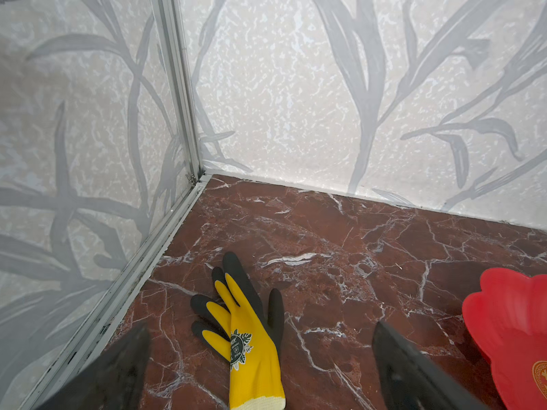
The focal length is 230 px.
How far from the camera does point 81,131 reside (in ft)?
0.965

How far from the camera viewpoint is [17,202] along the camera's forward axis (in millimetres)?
236

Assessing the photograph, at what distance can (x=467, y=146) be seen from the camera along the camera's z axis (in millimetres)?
457

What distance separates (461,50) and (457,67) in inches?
0.90

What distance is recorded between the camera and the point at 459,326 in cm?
33.7

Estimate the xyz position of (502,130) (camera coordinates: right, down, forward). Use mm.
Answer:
(404, -123, 430)

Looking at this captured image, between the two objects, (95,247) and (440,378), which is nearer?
(440,378)

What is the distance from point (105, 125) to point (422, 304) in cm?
53.5

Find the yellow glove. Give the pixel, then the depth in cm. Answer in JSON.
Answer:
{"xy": [251, 351], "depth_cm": 25.5}

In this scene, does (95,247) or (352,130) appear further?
(352,130)

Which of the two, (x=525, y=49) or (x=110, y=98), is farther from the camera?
(x=525, y=49)

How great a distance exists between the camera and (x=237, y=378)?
0.241 m

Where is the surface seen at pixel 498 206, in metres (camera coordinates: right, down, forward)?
(0.476, 0.003, 0.514)

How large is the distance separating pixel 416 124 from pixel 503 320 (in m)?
0.315

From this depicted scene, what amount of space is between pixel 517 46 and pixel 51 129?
0.646 metres

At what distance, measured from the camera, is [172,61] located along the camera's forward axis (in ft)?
1.398

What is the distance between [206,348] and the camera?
0.290 m

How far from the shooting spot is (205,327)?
290 millimetres
